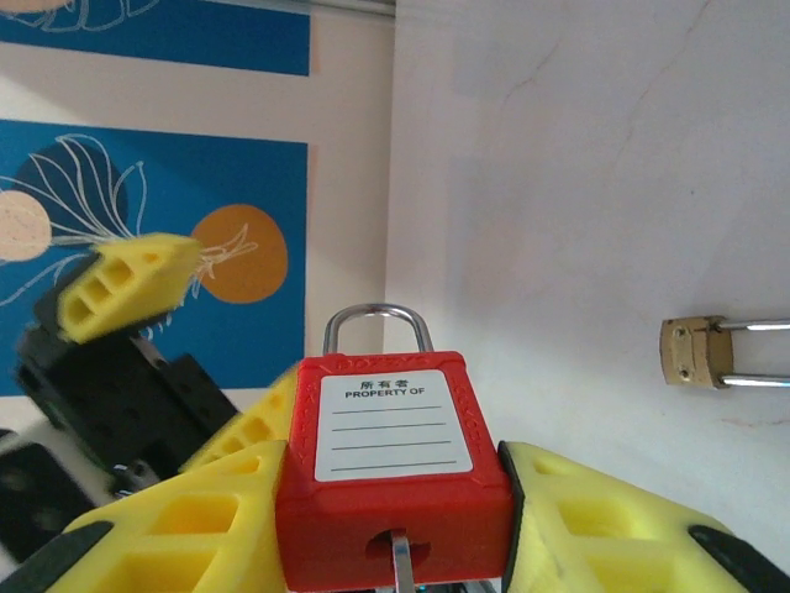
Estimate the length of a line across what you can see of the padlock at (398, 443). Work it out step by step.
Physical span ~ 3.6 cm
Edges: (287, 452), (490, 437)
Span in the image = sqrt((490 - 287)**2 + (452 - 437)**2) = 204 px
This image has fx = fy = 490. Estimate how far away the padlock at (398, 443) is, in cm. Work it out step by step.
Distance = focal length * physical span / span in the image = 490 * 3.6 / 204 = 8.6 cm
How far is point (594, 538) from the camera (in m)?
0.06
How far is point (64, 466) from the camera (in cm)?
19.6
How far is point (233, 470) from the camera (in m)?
0.08
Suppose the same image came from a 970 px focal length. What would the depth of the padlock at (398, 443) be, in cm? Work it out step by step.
Distance = focal length * physical span / span in the image = 970 * 3.6 / 204 = 17.1 cm
